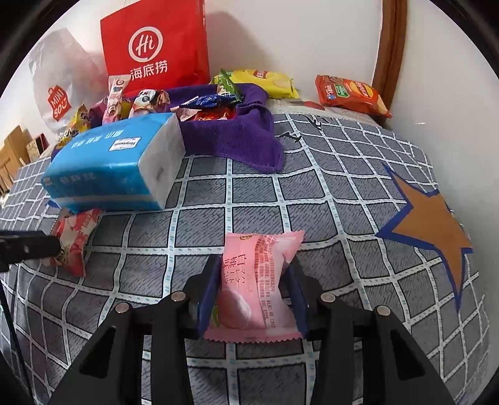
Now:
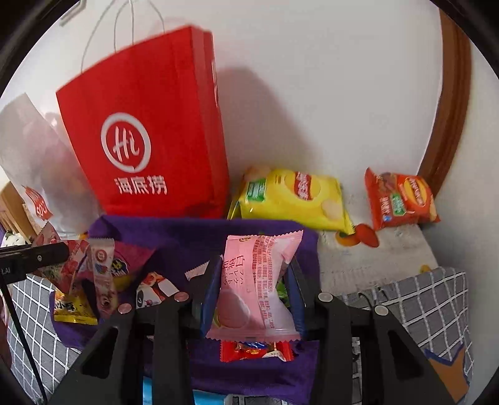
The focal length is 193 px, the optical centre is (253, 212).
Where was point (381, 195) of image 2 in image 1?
[325, 84]
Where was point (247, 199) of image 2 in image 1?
[220, 76]
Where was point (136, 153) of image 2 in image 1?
[152, 48]
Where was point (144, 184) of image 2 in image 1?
[152, 68]
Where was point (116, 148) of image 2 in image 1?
[138, 48]
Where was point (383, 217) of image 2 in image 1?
[328, 95]
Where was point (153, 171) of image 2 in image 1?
[160, 58]
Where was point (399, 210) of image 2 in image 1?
[342, 93]
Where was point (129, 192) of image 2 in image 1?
[140, 77]
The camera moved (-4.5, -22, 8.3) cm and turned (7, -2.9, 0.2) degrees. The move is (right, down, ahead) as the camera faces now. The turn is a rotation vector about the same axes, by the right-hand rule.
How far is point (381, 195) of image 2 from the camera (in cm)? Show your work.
Same point in image 1: (325, 84)
Lens distortion: too large to triangulate
Estimated depth ≈ 28.9 cm
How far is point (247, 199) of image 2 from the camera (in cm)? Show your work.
Same point in image 1: (220, 76)
Lens distortion: too large to triangulate
Estimated depth ≈ 27.2 cm
